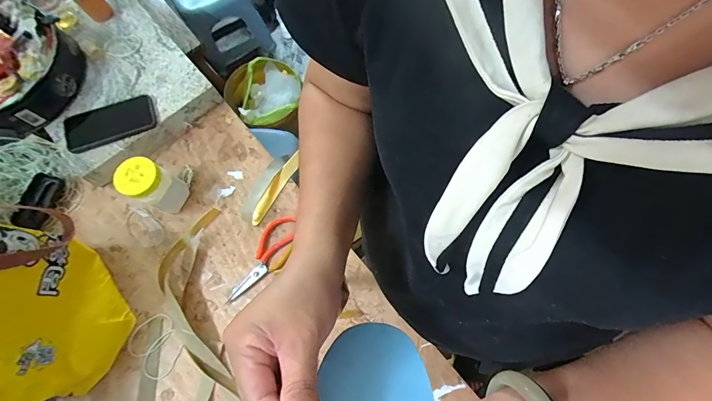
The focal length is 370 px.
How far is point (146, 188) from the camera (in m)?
0.638
